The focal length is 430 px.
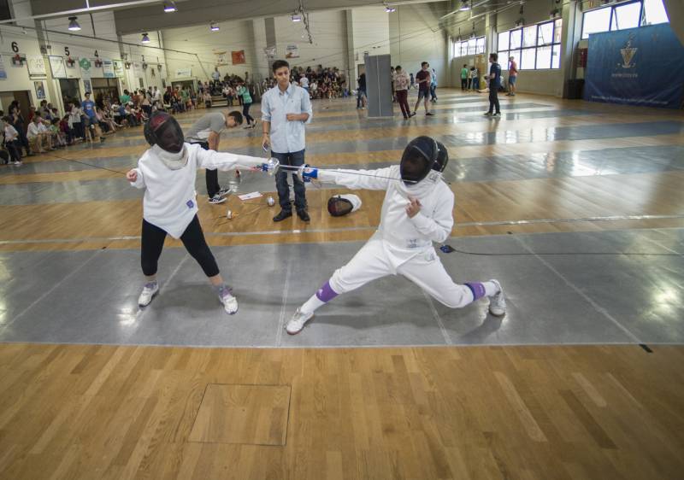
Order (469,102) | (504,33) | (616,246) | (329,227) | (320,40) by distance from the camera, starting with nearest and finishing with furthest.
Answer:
(616,246) → (329,227) → (469,102) → (504,33) → (320,40)

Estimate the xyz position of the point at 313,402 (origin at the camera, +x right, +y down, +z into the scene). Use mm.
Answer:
(-155, 883, 2342)

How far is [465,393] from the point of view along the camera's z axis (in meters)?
2.34

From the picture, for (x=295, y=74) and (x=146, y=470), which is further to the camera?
(x=295, y=74)

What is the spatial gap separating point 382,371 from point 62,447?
5.52 feet

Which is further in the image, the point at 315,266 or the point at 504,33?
the point at 504,33

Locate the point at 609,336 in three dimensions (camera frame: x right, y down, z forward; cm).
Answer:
(168, 61, 272)

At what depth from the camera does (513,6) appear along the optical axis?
865 inches

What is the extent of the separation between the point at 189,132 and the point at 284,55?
24.4 metres

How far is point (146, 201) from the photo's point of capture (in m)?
3.05

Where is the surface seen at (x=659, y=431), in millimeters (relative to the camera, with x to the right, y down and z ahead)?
(1488, 899, 2023)

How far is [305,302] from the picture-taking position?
320 centimetres

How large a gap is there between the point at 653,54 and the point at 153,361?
1573 centimetres

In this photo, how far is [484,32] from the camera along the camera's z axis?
25500 millimetres

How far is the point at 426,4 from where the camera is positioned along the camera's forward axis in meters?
29.7

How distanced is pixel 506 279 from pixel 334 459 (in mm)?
2161

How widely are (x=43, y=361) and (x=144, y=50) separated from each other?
26.8 meters

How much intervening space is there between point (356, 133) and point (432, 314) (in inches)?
360

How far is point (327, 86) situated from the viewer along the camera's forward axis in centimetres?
2761

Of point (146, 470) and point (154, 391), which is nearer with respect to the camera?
point (146, 470)

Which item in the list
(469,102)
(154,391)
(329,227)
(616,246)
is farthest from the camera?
(469,102)

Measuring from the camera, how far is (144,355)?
2.81 m

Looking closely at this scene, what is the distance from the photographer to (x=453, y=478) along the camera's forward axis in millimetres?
1861
